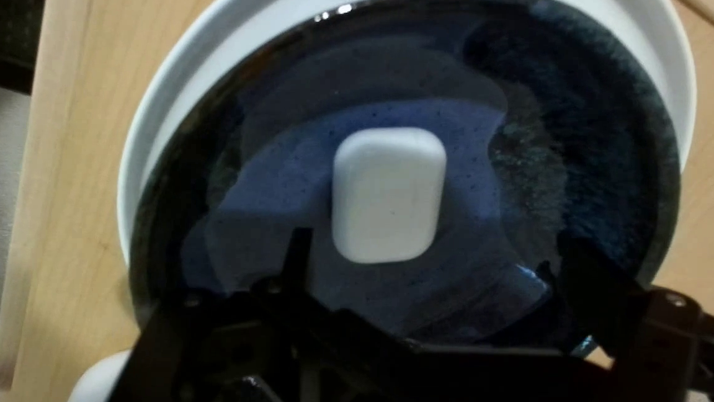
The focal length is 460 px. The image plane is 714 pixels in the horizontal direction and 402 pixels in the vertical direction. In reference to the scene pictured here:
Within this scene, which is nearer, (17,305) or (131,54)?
(131,54)

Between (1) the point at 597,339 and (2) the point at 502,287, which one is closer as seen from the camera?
(1) the point at 597,339

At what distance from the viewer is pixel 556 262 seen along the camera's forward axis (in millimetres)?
205

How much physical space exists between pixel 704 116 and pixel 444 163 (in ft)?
0.50

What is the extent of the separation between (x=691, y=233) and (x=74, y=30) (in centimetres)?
35.4

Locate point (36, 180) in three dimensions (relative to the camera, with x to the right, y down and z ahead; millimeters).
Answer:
(-154, -10, 220)

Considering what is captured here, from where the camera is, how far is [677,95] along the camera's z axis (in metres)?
0.20

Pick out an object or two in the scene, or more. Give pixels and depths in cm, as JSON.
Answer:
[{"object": "airpod case", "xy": [389, 194], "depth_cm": 18.2}, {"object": "dark blue-black bowl", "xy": [608, 151], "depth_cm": 15.7}]

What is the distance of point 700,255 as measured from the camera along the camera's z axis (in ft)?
1.00

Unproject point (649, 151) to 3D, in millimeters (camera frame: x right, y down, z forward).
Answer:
(93, -16, 144)

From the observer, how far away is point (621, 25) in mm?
175

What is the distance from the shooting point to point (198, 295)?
107 millimetres

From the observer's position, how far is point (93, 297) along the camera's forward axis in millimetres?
229

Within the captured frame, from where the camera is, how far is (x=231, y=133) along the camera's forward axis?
0.510ft

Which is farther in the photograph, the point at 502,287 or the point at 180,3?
the point at 502,287

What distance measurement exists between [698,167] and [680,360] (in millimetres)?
215

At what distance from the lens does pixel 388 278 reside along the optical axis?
0.712 feet

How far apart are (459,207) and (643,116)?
0.08m
